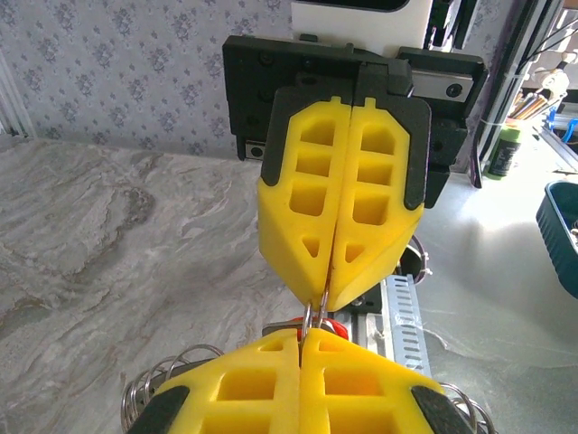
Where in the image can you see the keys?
(330, 327)

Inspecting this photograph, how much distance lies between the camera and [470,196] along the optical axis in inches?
26.58

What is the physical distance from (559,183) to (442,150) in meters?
0.58

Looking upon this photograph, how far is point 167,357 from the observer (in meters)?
0.39

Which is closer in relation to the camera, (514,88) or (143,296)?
(143,296)

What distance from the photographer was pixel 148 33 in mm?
678

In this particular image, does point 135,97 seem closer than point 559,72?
Yes

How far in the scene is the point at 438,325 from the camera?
1.460 ft

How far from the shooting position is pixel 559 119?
0.95 meters

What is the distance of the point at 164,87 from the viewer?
0.74 metres

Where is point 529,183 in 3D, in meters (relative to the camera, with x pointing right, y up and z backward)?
(0.489, 0.070, -0.727)

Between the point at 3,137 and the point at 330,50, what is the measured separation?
0.89 metres

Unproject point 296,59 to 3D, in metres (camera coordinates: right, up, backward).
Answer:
(0.001, 0.057, -0.127)

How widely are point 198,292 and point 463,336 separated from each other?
338mm

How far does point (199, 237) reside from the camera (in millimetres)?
543

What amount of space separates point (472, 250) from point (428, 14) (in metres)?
0.51

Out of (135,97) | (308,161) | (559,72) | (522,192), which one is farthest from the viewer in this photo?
(559,72)

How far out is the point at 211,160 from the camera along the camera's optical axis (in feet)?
2.37
